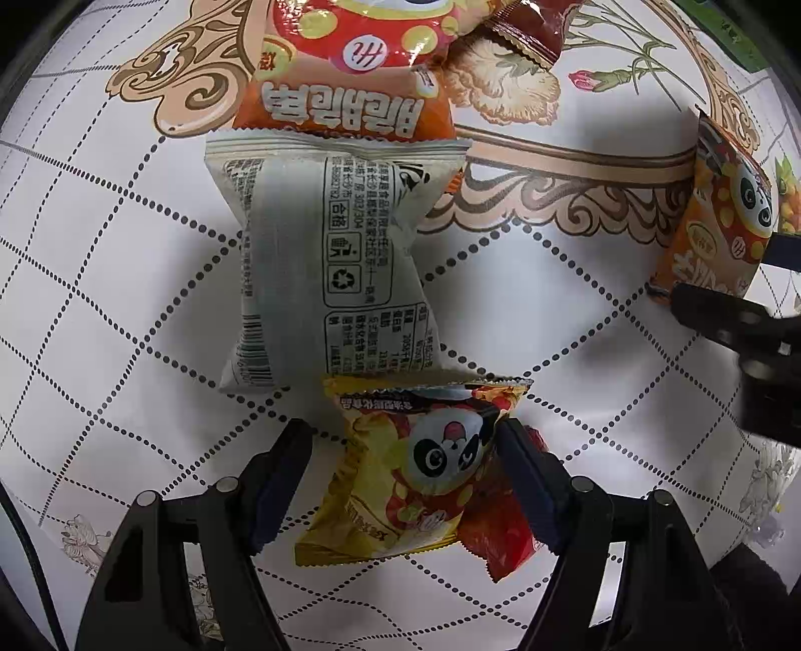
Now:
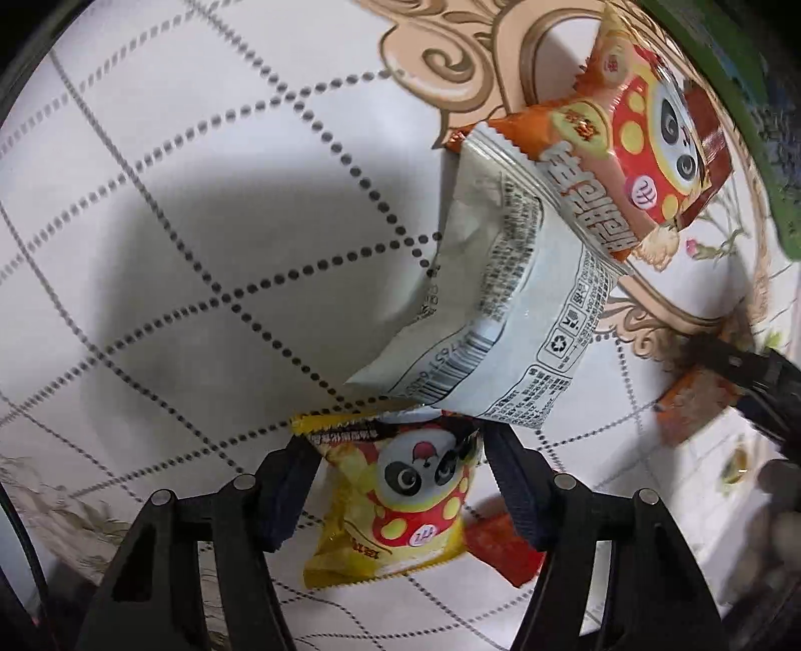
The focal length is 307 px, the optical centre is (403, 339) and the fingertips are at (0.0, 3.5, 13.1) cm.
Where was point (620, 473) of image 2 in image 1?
[648, 388]
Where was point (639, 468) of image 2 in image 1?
[673, 376]
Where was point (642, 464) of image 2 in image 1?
[675, 371]
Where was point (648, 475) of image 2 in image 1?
[690, 383]
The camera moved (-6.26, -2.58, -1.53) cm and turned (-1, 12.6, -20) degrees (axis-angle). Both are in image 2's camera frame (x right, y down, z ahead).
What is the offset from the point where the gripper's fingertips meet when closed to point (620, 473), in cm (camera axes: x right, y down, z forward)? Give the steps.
In image 1: (648, 388)
Lens distortion: too large to triangulate
Depth by eye ≈ 13.6 cm
Right of the camera ≈ 12.9 cm
Down from the camera ≈ 7.9 cm
Offset = (right, down, depth) - fingertips = (12.9, 7.9, 13.6) - (0.0, 3.5, 13.1) = (12.9, 4.4, 0.5) cm
Is that point where the fingertips would close? no
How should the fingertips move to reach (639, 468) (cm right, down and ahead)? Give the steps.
In image 1: (673, 376)
Lens distortion: too large to triangulate
Depth by eye ≈ 13.8 cm
Right of the camera ≈ 14.9 cm
Down from the camera ≈ 8.1 cm
Offset = (right, down, depth) - fingertips = (14.9, 8.1, 13.8) - (0.0, 3.5, 13.1) = (14.9, 4.6, 0.7) cm
Is that point where the fingertips would close? no
